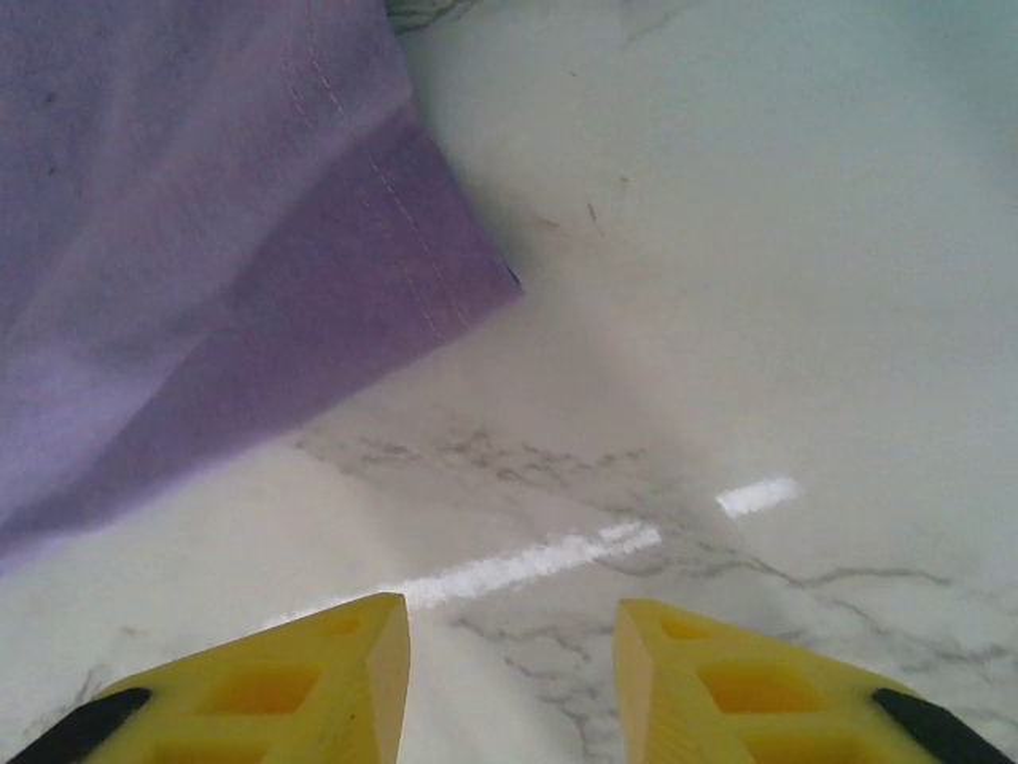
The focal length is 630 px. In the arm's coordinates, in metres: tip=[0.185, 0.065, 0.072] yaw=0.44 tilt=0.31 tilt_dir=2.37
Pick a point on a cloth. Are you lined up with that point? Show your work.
Cloth: pixel (239, 229)
Spot straight below the gripper: (542, 497)
Gap right in the picture ~ -0.074 m
Gap up in the picture ~ 0.065 m
Picture right, in the arm's axes = (cos(yaw), sin(yaw)) = (cos(0.44), sin(0.44)) = (0.905, 0.426)
Picture up, in the arm's axes = (-sin(yaw), cos(yaw)) = (-0.426, 0.905)
Move = gap right * picture right + gap up * picture up = -0.074 * (0.905, 0.426) + 0.065 * (-0.426, 0.905) = (-0.095, 0.027) m
Goal = tip + move = (0.185, 0.065) + (-0.095, 0.027) = (0.090, 0.092) m
Distance to move = sqrt((-0.095)**2 + 0.027**2) = 0.099 m
Lined up (within 0.02 m)? 0.099 >= 0.02, so no
